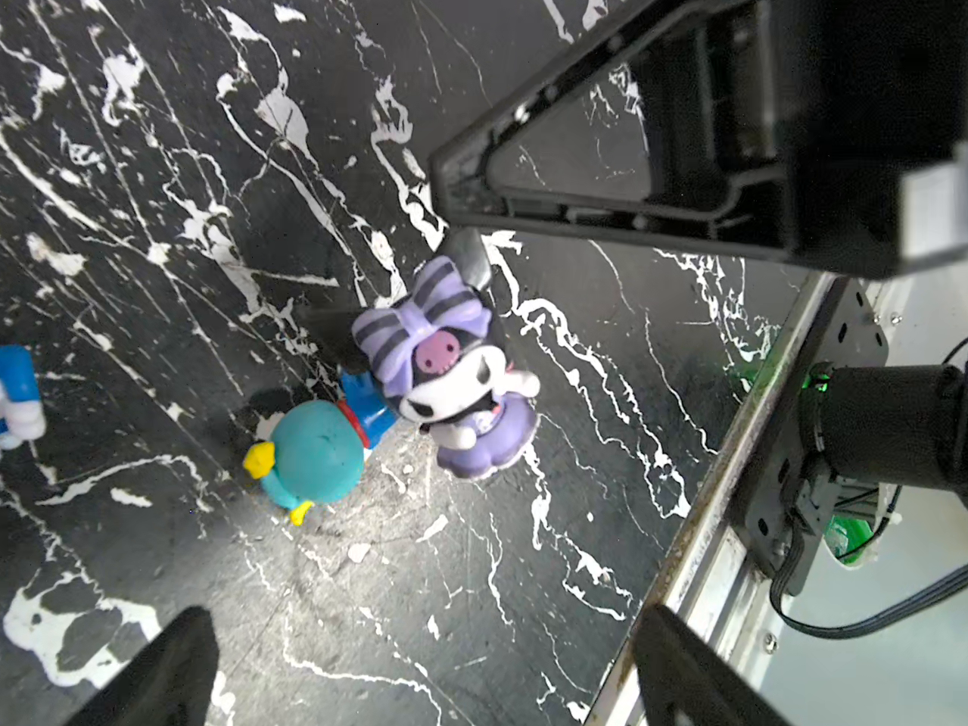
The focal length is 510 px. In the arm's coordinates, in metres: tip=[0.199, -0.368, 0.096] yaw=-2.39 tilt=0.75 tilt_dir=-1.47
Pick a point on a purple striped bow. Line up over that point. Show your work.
Purple striped bow: pixel (441, 304)
Spot straight below the gripper: (302, 532)
Error right in the picture ≈ 0.014 m
Error up in the picture ≈ 0.063 m
Picture right, in the arm's axes = (cos(yaw), sin(yaw)) = (cos(-2.39), sin(-2.39)) = (-0.731, -0.683)
Picture up, in the arm's axes = (-sin(yaw), cos(yaw)) = (0.683, -0.731)
Move = error right × picture right + error up × picture up = 0.014 × (-0.731, -0.683) + 0.063 × (0.683, -0.731) = (0.033, -0.056) m
Target = tip + move = (0.199, -0.368) + (0.033, -0.056) = (0.232, -0.424) m
Distance to move = √(0.033² + (-0.056)²) = 0.065 m
Already lined up (within 0.02 m)? 0.065 ≥ 0.02, so no
